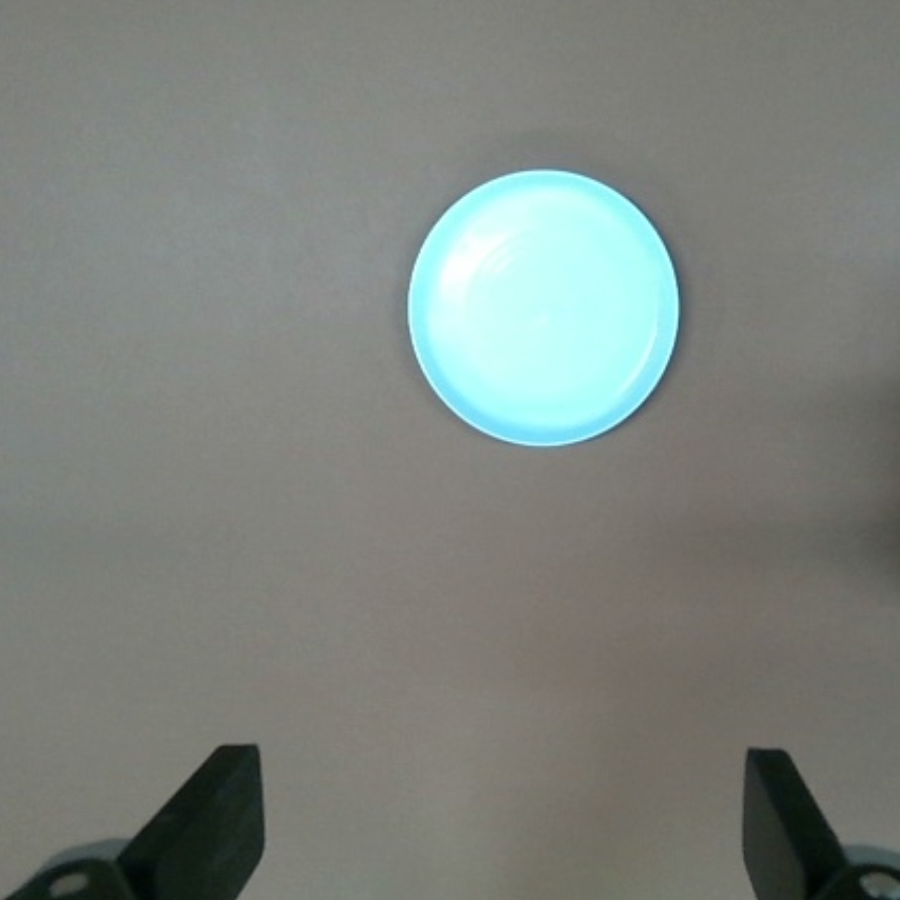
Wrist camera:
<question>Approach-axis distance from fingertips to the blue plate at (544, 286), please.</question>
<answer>Approximately 417 mm</answer>
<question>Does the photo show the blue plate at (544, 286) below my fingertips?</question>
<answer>No</answer>
